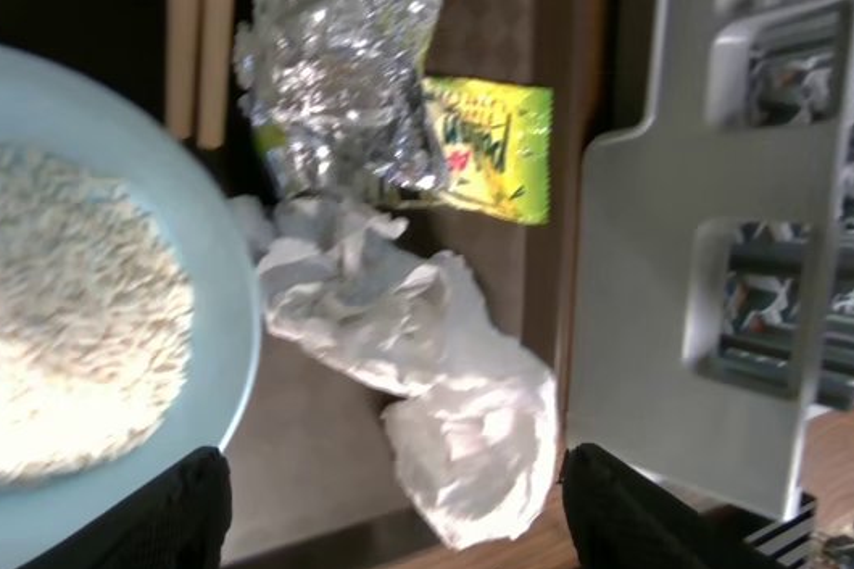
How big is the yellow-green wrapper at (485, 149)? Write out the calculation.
Real span ≈ 5.3 cm
Edges: (484, 212), (488, 83)
Apparent span = √((488 − 484)² + (212 − 83)²) = 129 px
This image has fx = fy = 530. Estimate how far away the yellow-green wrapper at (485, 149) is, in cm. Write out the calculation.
Depth = focal length × real span ÷ apparent span = 530 × 5.3 ÷ 129 = 21.8 cm
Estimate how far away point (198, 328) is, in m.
0.157
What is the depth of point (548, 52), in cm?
22.1
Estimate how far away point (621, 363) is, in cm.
24.0
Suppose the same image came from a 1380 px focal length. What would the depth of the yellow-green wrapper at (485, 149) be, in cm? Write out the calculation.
Depth = focal length × real span ÷ apparent span = 1380 × 5.3 ÷ 129 = 56.7 cm
